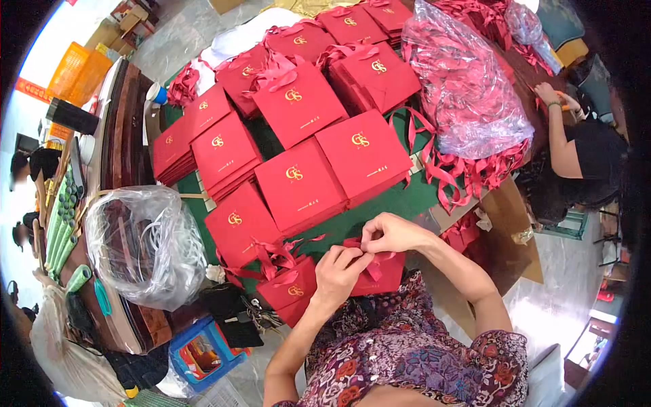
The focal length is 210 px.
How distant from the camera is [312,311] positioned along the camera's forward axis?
348 millimetres

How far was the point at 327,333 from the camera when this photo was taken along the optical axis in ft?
1.507

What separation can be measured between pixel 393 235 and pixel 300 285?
8.63 inches

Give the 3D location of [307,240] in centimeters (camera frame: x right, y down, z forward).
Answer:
(-2.0, 8.5, 45.7)

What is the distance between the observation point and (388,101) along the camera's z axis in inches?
14.91

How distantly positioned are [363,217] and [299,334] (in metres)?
0.277

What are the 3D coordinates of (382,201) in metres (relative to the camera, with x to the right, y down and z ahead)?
(0.146, 0.000, 0.447)

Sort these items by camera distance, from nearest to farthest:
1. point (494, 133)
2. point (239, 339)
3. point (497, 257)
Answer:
point (494, 133) < point (239, 339) < point (497, 257)

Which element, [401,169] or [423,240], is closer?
[423,240]

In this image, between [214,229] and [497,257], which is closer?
[214,229]

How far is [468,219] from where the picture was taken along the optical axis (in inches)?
26.98

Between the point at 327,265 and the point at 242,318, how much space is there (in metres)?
0.290

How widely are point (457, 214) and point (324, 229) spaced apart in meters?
0.317

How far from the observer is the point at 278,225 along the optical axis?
392mm

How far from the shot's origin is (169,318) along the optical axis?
0.363 metres

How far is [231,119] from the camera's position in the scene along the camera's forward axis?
430mm

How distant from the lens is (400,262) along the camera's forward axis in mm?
410

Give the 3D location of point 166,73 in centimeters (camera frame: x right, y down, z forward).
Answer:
(-148.6, -126.7, 136.8)

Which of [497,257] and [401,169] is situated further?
[497,257]

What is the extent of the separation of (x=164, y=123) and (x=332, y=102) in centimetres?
63.1

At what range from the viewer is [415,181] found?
43.1 cm

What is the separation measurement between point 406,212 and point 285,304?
336 millimetres

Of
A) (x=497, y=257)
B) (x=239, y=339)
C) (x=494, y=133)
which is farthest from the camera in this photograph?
(x=497, y=257)
